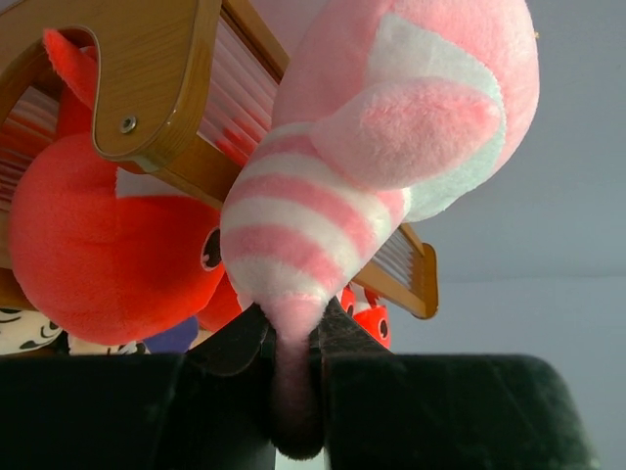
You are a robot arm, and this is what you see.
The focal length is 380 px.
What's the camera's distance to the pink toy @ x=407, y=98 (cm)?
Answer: around 10 centimetres
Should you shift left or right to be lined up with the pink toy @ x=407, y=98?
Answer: right
